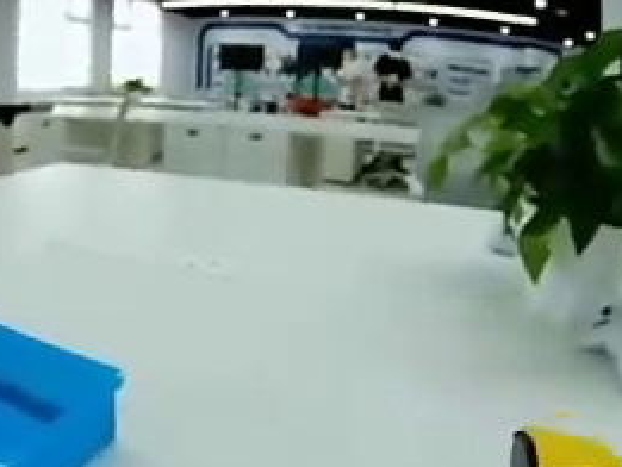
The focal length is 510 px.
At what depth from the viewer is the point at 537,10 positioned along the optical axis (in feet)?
15.113

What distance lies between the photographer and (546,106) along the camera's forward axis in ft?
1.611

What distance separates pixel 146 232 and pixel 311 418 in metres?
0.496

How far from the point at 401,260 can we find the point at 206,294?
0.309m

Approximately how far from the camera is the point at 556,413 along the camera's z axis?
382mm

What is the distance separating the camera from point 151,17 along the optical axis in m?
4.856

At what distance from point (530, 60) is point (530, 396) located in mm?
5010

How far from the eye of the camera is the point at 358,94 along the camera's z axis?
4.957 meters

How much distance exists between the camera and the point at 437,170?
2.174ft

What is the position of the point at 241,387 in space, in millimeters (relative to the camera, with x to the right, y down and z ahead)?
(-54, 128, 402)

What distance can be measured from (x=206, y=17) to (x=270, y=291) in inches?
211.79

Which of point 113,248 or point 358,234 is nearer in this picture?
point 113,248

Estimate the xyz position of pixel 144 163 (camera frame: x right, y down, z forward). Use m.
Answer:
(-1.147, -0.482, 3.316)

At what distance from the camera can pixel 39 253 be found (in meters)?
0.624

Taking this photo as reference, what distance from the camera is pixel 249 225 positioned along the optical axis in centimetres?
86.6

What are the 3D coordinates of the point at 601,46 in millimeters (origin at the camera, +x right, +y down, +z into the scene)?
(337, -195, 470)

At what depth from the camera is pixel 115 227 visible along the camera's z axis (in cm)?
77.2

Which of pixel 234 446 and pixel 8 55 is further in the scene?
pixel 8 55

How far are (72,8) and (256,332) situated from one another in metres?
5.449

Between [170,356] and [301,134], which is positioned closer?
[170,356]

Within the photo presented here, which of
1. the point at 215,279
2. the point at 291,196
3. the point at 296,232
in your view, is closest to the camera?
the point at 215,279

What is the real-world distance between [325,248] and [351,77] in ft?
14.592

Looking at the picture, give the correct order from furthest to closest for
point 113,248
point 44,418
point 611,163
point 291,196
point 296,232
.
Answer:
point 291,196, point 296,232, point 113,248, point 611,163, point 44,418
